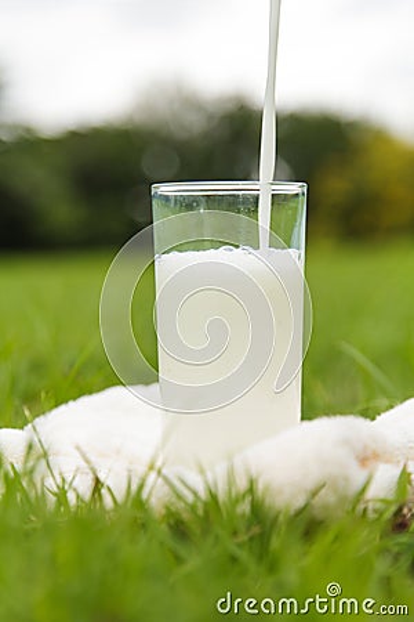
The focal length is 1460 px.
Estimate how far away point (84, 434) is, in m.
0.67
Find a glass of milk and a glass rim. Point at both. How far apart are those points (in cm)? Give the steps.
Glass of milk: pixel (227, 314), depth ≈ 66.4 cm
Glass rim: pixel (225, 187), depth ≈ 66.5 cm
Offset in the image plane ≈ 5.8 cm
Depth offset = 66.5 − 66.4 = 0.1 cm
Straight-line distance = √(offset in the image plane² + depth offset²) = √(5.8² + 0.1²) = 5.8 cm
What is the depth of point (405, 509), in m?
0.60
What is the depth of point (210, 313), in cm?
66.7
